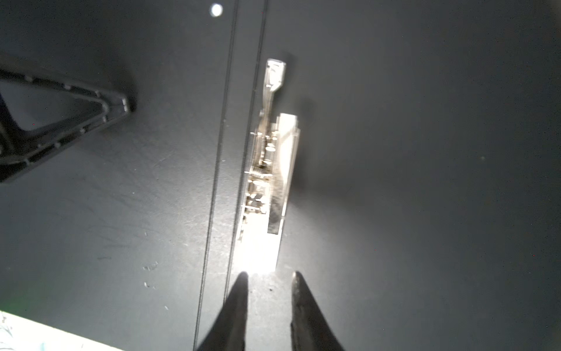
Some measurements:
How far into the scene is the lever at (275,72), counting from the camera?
approximately 0.128 metres

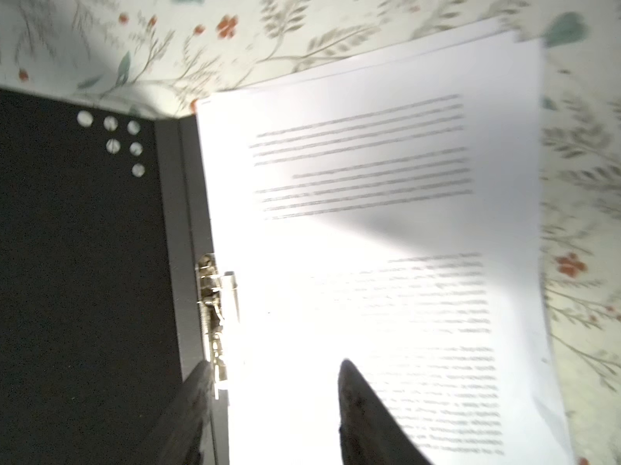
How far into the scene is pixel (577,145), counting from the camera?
approximately 0.182 metres

